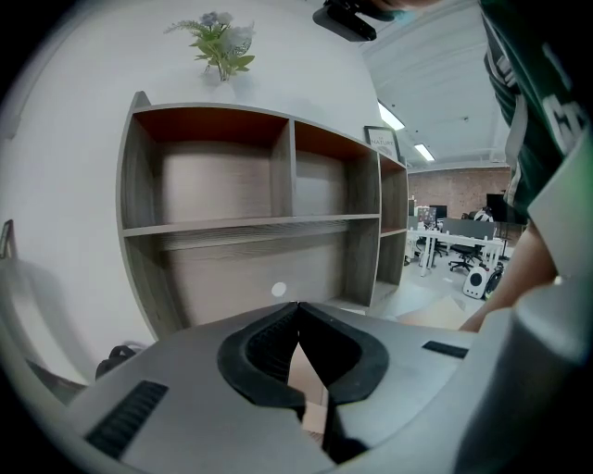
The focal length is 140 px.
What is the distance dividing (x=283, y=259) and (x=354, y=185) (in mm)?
380

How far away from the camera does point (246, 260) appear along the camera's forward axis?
370mm

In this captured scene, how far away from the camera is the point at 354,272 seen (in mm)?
541

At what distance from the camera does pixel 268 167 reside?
0.37 metres

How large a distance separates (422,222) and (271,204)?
10.415 feet

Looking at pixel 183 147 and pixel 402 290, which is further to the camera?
pixel 402 290

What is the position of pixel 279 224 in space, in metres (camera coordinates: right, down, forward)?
(-0.055, -0.028, 0.390)

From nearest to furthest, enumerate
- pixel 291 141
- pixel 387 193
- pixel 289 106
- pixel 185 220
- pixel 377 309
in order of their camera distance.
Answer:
1. pixel 291 141
2. pixel 185 220
3. pixel 289 106
4. pixel 377 309
5. pixel 387 193

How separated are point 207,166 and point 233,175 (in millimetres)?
71

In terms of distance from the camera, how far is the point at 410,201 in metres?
2.38

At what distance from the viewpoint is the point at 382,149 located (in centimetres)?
54.0

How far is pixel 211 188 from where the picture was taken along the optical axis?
30.7 cm

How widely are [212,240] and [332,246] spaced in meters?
0.40

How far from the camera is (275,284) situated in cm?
42.5

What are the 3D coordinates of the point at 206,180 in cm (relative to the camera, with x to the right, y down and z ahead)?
(-23.0, -13.5, 29.7)

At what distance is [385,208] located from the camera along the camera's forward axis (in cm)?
64.7
